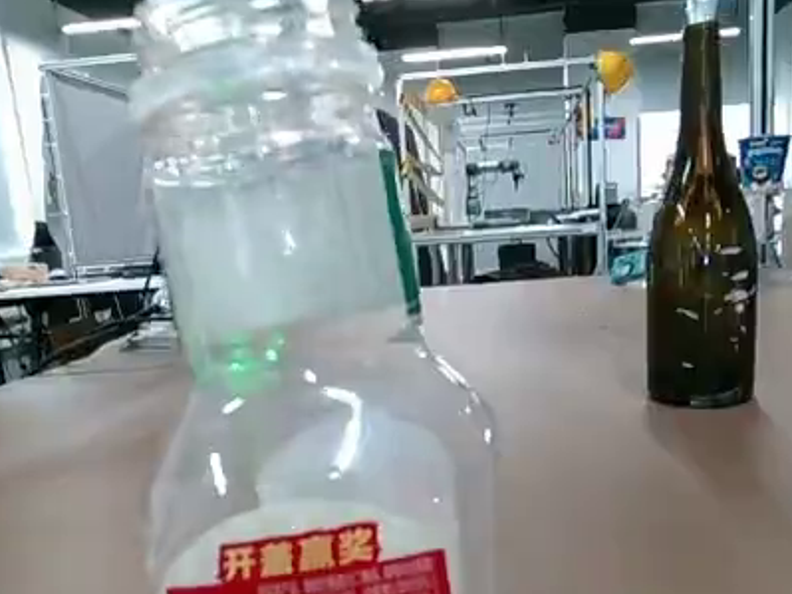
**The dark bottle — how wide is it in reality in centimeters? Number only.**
6.9

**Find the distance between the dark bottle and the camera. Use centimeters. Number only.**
59.4

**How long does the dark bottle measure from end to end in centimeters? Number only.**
29.2

